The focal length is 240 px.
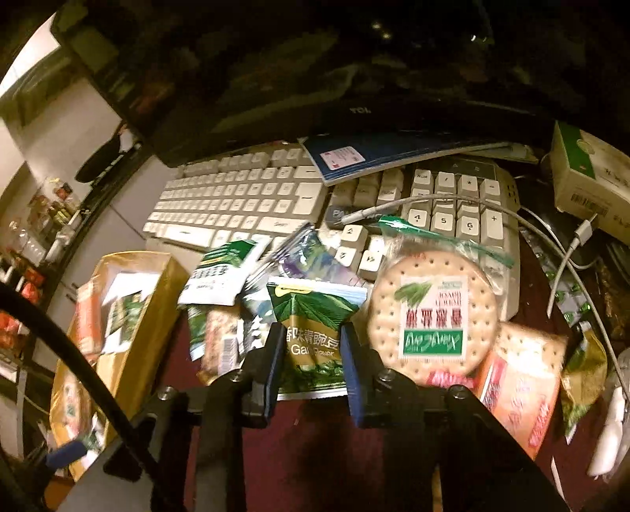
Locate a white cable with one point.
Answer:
(478,199)

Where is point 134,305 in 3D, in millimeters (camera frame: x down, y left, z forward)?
(41, 187, 204)

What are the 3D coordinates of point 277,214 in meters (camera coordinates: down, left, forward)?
(-0.043, 0.028, 0.197)

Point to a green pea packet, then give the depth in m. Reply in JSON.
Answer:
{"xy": [311, 315], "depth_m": 0.113}

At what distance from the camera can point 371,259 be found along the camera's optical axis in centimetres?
14.9

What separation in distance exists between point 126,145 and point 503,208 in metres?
1.512

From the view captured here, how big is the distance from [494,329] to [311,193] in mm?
162

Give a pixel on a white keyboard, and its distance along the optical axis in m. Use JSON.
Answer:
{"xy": [236, 201], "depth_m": 0.224}

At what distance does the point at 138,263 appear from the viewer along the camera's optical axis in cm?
25.6

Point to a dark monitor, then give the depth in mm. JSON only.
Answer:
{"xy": [315, 79], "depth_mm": 161}

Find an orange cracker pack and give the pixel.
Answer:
(520, 378)

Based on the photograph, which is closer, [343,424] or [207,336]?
[343,424]

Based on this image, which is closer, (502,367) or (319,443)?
(502,367)

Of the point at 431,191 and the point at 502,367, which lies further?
the point at 431,191

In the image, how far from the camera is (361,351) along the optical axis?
9.5 cm

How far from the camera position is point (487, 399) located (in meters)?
0.082

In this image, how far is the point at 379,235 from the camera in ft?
0.523

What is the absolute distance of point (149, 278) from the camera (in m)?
0.261

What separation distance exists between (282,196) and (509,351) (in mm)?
201

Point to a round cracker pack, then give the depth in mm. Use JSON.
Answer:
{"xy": [433, 311], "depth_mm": 110}

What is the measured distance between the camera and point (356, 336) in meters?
0.105

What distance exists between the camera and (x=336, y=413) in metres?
0.123

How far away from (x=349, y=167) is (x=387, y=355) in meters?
0.121
